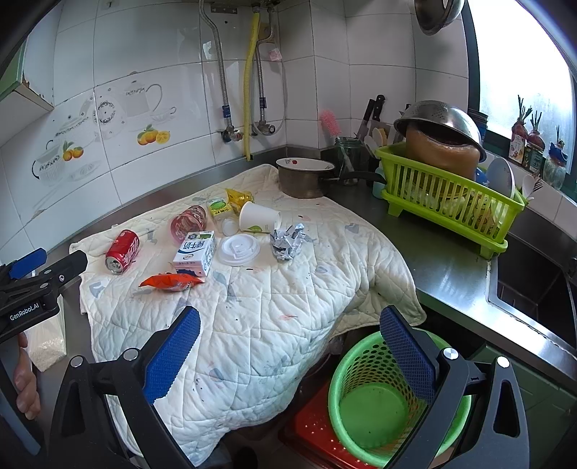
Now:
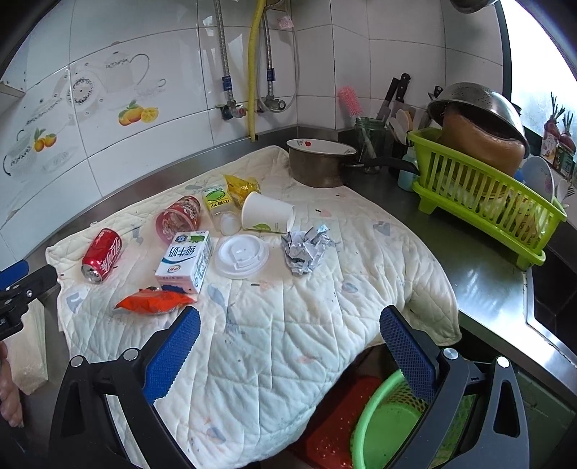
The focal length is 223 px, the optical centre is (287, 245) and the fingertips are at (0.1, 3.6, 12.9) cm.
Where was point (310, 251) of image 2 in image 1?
[289, 241]
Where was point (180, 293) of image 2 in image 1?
[192, 275]
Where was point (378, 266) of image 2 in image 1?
[344, 254]
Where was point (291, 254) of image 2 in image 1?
[276, 244]
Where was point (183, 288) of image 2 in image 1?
[194, 271]
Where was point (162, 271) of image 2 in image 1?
[178, 258]
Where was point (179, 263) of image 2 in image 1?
[192, 253]
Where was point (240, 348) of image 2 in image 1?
[237, 311]
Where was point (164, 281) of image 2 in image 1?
[180, 267]
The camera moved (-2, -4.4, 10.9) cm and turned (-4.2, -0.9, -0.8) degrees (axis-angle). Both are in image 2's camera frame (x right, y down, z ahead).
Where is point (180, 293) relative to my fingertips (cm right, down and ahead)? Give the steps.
In image 1: (192, 275)
Lens distortion: noticeable, but triangulation still works here
Corrected for the turn = (192, 275) rotated by (4.2, 0.9, 0.8) degrees = (196, 257)
Shift in y = 257 - 293 = -36 px
Pixels from centre = 257 - 245 = 12 px
Depth = (focal length * move down - pixels from centre * move ahead) / shift = (223 * (-4.4) - 12 * 10.9) / (-36) = (-981.2 - 130.8) / (-36) = -1112 / (-36) = 30.9 cm
Right of the camera: about -16.5 cm
Down from the camera: about 7.3 cm
From the fingertips = (right, down, depth) - fingertips = (-16.5, 7.3, 30.9) - (0.1, 3.6, 12.9) = (-16.6, 3.7, 18.0) cm
Would closing now pinch that exact spot? no
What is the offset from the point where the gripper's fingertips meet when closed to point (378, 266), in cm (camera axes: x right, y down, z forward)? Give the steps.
In image 1: (344, 254)
Lens distortion: too large to triangulate
Depth: about 32.3 cm
Right of the camera: about 14.0 cm
Down from the camera: about 3.3 cm
From the fingertips = (right, down, depth) - fingertips = (14.0, 3.3, 32.3) - (0.1, 3.6, 12.9) = (13.9, -0.3, 19.4) cm
Would closing now pinch that exact spot? no
